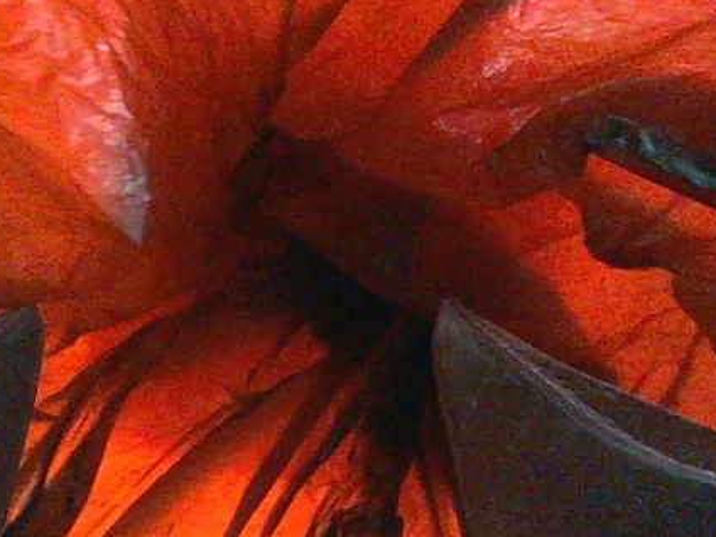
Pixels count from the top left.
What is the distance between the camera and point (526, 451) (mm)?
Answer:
107 mm
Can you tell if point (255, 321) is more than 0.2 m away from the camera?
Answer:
yes
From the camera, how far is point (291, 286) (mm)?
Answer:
328 mm
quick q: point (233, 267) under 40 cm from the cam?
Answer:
yes
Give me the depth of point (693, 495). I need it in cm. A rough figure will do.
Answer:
7 cm
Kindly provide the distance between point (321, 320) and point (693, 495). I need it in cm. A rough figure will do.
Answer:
25 cm
